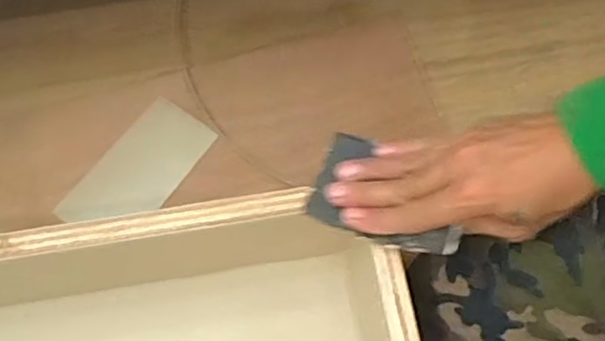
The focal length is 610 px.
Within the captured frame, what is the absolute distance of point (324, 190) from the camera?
1.513 feet

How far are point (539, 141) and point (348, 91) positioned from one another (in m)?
0.299

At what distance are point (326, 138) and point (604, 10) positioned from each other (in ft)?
1.284

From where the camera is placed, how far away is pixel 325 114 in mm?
661

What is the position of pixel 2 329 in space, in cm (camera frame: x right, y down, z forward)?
(-28.0, 14.8, 57.0)

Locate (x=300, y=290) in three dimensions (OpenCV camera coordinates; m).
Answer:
(-0.002, 0.115, 0.586)

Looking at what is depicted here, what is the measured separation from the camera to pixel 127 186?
63.2 centimetres

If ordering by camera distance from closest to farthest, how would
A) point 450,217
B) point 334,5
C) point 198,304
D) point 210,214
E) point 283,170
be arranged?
1. point 450,217
2. point 210,214
3. point 198,304
4. point 283,170
5. point 334,5

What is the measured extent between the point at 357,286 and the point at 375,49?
0.913 feet

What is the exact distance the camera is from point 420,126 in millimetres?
664

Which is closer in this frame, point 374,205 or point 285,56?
point 374,205

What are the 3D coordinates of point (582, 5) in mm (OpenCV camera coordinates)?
(346, -203, 753)

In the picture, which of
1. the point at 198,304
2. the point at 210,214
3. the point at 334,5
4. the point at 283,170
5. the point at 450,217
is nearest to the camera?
the point at 450,217

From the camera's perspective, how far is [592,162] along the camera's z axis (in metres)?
0.388

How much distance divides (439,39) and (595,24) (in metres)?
0.196

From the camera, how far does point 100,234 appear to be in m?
0.453

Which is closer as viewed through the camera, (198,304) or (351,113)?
(198,304)

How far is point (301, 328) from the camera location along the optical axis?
578 millimetres

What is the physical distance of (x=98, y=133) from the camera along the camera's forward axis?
0.654 meters

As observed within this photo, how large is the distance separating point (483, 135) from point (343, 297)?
237mm

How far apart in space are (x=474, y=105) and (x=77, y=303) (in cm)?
46.6

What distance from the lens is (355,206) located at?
45.3cm
